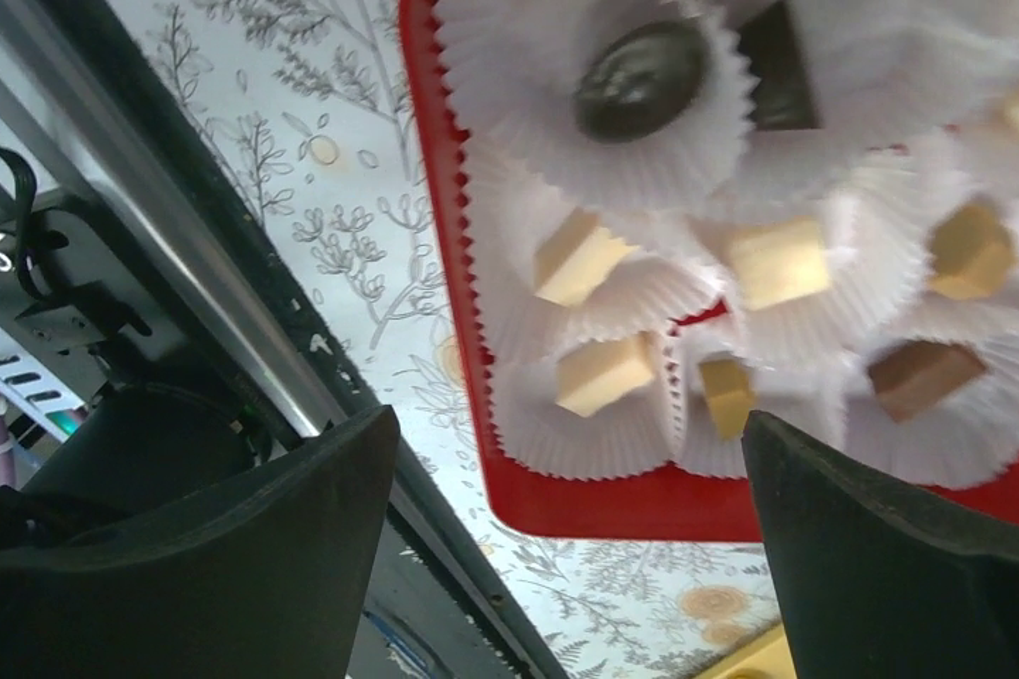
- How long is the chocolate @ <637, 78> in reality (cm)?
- 3.7 cm
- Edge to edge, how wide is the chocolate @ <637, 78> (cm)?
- 2.4 cm
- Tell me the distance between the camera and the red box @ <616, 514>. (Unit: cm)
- 22.1 cm
